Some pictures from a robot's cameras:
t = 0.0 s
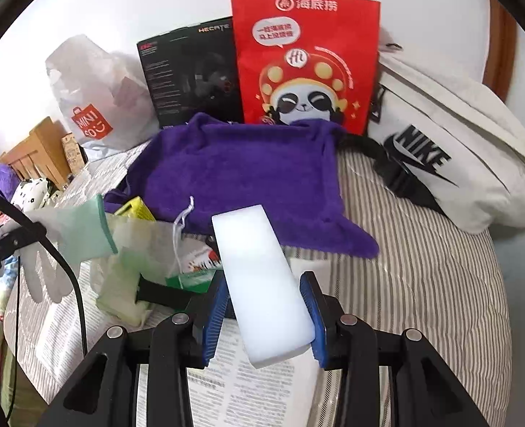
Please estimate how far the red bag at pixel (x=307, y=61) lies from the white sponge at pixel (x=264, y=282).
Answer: 34.3 centimetres
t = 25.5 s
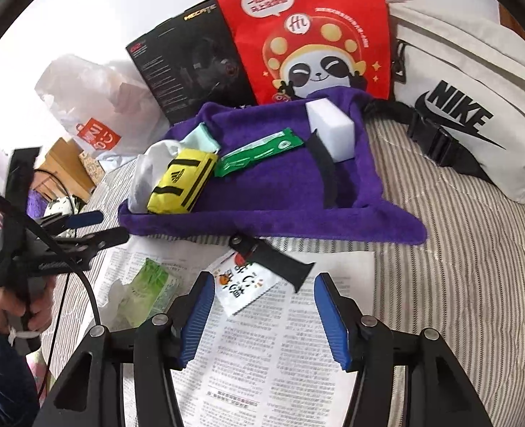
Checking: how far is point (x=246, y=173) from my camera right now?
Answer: 29.0 centimetres
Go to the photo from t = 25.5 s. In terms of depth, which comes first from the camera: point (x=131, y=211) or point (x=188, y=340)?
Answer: Point (x=188, y=340)
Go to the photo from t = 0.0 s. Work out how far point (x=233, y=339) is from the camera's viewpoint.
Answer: 18.9 centimetres
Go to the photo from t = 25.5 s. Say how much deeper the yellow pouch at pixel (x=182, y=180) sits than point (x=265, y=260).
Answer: 5.9 centimetres
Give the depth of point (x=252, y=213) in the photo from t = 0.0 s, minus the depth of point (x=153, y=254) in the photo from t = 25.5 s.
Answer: -14.6 centimetres
